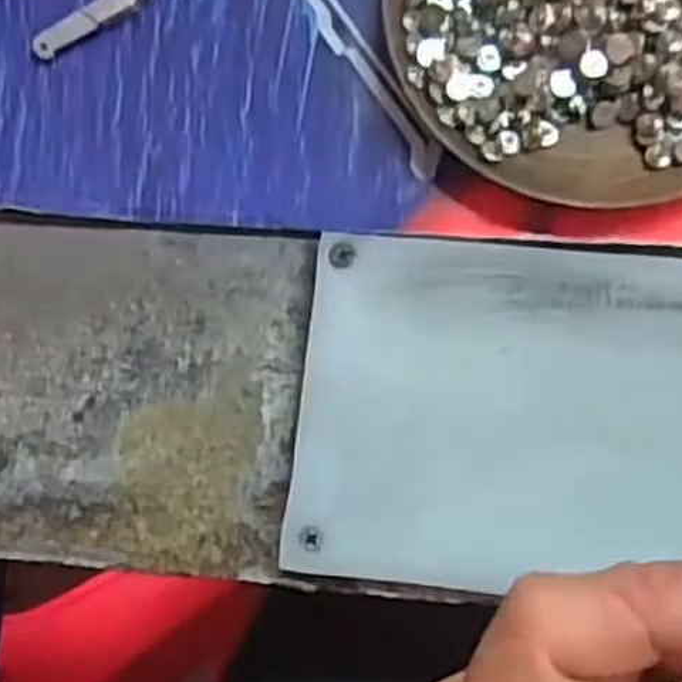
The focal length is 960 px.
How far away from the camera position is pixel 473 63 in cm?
26.3

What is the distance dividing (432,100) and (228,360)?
90 millimetres

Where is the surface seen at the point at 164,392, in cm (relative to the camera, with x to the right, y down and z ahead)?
(-5.2, 1.6, 27.8)

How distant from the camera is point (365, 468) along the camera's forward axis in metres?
0.253

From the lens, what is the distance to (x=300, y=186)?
10.92 inches

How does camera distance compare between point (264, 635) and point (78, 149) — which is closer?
point (78, 149)

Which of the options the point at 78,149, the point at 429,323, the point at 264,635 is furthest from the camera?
the point at 264,635

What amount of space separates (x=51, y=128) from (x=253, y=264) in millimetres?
73

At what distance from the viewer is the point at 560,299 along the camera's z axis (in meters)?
0.260

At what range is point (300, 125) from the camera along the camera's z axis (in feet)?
0.921

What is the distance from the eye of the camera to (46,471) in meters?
0.280

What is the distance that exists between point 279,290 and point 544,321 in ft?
0.246

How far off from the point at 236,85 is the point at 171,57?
22 mm

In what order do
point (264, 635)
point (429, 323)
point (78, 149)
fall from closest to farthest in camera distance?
1. point (429, 323)
2. point (78, 149)
3. point (264, 635)

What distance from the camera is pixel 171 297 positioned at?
281 millimetres

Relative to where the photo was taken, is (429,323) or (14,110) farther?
(14,110)

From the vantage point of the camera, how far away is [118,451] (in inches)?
10.91

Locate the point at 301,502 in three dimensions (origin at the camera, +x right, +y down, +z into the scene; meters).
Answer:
(-0.011, 0.045, 0.261)

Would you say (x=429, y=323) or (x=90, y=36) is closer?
(x=429, y=323)

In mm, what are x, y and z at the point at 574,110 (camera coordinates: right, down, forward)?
(61, -60, 262)

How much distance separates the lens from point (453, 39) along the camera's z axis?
10.42 inches

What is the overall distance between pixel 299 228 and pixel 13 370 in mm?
95

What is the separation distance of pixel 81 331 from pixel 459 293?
0.111m
